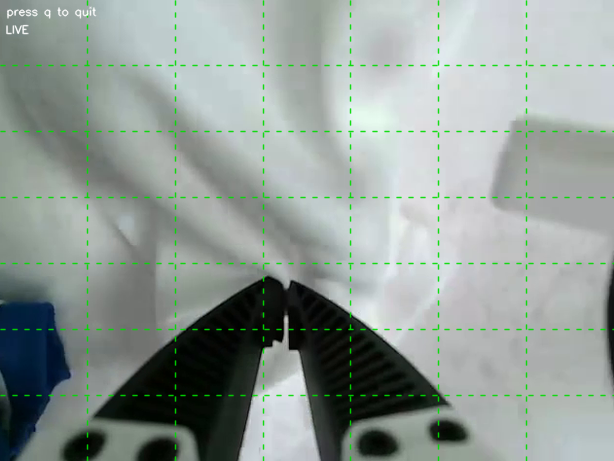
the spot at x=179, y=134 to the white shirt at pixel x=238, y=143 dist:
21 mm
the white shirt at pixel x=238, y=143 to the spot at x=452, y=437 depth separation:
76 mm
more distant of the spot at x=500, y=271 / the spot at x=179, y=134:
the spot at x=500, y=271
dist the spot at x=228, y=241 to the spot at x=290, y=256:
24 mm
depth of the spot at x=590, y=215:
172 mm
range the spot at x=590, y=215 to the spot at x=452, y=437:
134 mm
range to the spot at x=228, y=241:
167 mm
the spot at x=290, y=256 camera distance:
170 mm
